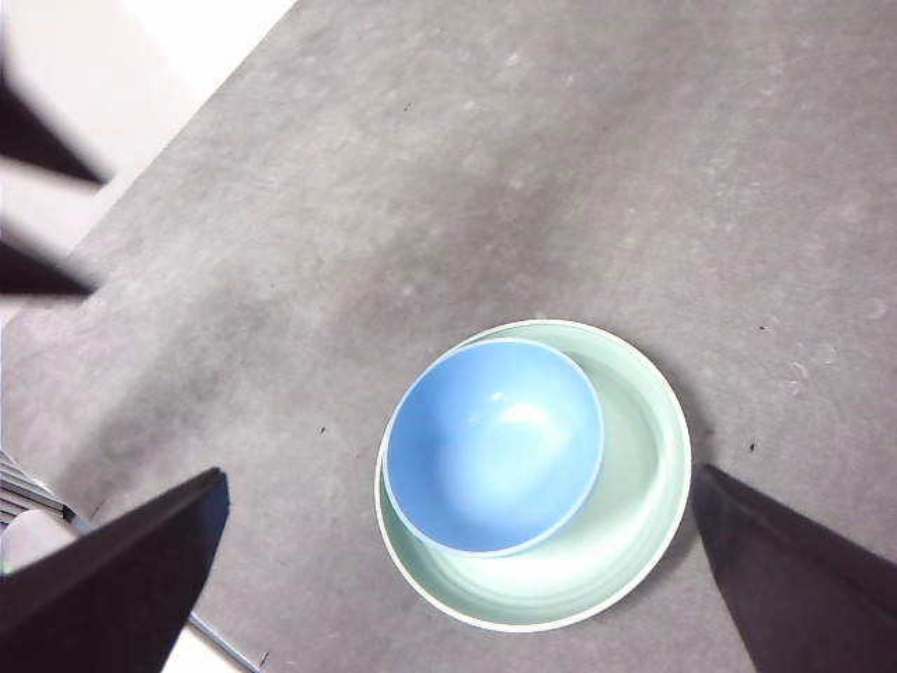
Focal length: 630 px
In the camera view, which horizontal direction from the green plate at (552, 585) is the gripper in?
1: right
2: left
2: left
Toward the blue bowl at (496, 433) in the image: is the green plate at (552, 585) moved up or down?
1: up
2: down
1: up
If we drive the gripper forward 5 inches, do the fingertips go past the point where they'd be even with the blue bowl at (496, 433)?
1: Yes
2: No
2: No
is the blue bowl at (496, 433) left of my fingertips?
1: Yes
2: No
2: No
